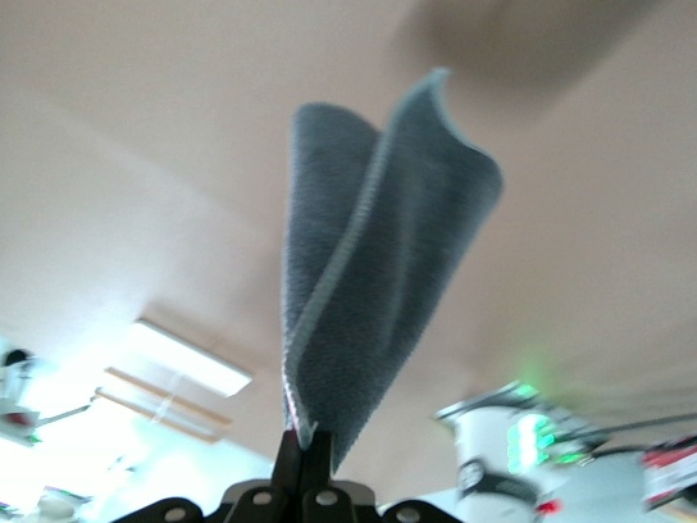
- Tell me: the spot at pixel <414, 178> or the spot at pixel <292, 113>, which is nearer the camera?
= spot at pixel <414, 178>
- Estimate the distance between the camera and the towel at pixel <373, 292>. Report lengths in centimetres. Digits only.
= 16.6
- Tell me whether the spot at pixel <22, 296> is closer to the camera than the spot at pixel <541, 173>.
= no
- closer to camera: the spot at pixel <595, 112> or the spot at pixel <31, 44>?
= spot at pixel <595, 112>
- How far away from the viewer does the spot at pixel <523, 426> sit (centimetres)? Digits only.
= 76.8
